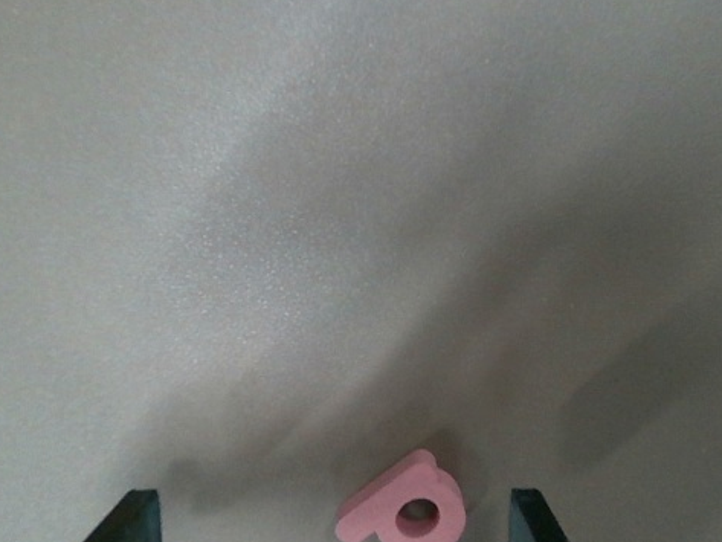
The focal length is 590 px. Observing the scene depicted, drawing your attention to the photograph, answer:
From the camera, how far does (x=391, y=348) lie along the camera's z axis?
159 mm

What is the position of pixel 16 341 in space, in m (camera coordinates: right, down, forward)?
(-0.095, 0.019, 0.164)

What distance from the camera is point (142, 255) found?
160mm

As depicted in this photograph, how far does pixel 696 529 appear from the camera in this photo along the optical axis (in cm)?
16.1

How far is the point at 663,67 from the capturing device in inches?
5.77

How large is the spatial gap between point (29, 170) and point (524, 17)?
13.4 cm

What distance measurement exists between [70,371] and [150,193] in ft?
0.18

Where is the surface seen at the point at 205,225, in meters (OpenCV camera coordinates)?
(-0.041, -0.012, 0.158)

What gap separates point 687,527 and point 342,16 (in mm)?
167

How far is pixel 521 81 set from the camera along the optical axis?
0.488 ft

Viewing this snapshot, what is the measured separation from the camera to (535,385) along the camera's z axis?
0.522 ft

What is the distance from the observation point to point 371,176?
15.4cm

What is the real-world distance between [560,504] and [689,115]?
10.9 cm

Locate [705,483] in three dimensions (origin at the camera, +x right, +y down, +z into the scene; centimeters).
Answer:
(9.5, 5.9, 15.9)

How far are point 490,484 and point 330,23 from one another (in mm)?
130

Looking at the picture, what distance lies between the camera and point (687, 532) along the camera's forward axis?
0.16 metres

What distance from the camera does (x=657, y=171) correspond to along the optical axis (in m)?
0.15
